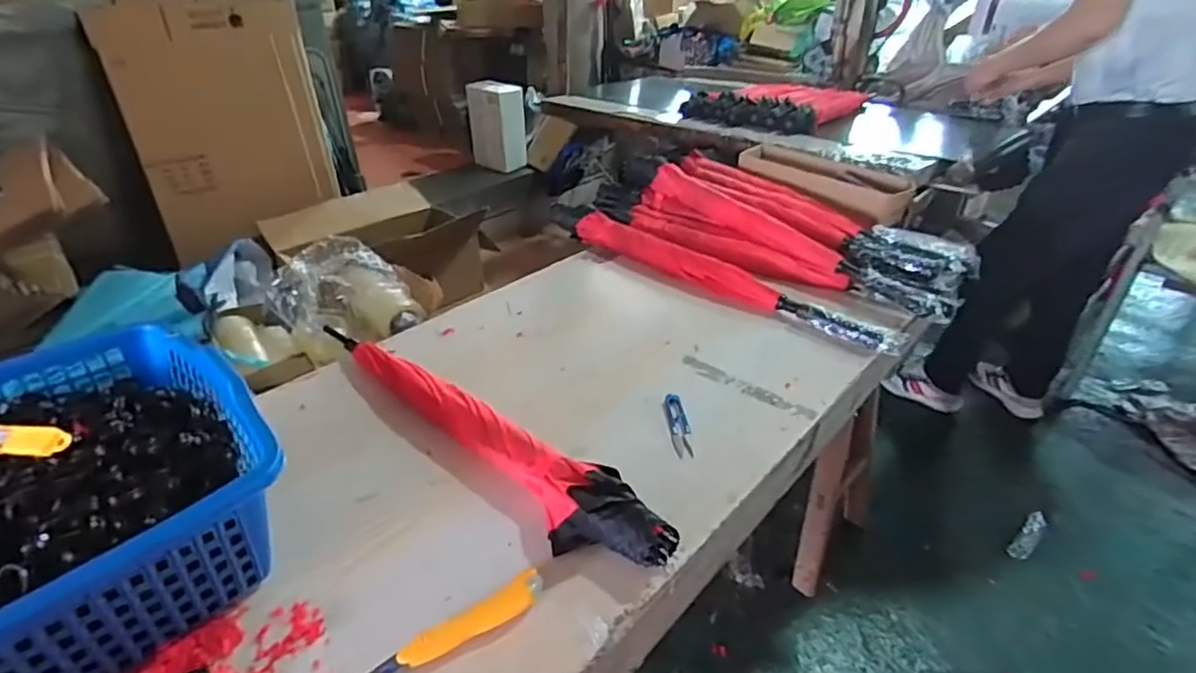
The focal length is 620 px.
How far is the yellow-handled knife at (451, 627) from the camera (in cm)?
57.8
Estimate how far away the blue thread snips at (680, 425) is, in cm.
84.3
